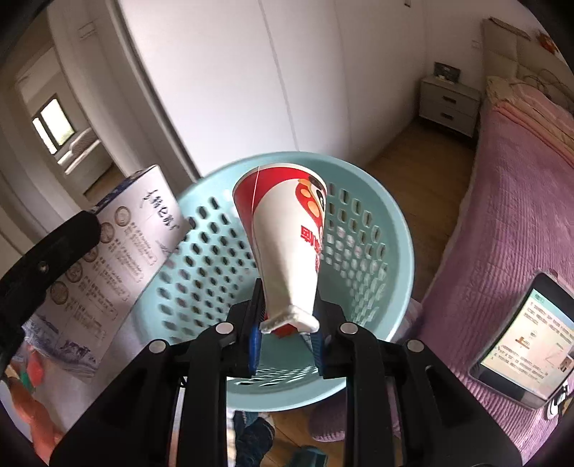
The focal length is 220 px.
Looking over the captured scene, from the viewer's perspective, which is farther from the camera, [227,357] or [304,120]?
[304,120]

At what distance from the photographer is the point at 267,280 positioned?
0.078 m

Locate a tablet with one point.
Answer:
[527,345]

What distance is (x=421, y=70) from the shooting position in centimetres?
117.0

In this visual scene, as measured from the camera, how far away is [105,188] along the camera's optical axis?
223.1 centimetres

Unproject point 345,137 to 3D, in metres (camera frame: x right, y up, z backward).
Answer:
(0.275, 0.447, -0.942)

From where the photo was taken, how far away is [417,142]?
132.3 centimetres

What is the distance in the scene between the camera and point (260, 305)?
9.1cm

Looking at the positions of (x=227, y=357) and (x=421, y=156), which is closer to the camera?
(x=227, y=357)

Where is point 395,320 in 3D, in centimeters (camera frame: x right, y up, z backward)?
(7.1, -5.7, -12.4)

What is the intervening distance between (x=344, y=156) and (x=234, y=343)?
1081 millimetres

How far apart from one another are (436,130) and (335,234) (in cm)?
180.7

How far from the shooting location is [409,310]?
0.326 metres

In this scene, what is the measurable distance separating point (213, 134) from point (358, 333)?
0.547 m

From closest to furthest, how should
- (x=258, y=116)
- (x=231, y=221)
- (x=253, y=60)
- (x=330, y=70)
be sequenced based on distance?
(x=231, y=221) → (x=253, y=60) → (x=258, y=116) → (x=330, y=70)

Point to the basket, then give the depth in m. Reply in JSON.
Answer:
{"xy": [362, 258], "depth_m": 0.253}

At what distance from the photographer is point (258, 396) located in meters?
0.110

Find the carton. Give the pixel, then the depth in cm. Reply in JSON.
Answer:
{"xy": [107, 272], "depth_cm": 9.4}

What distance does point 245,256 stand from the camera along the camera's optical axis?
0.361 meters

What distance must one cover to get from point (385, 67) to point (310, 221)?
131.3cm
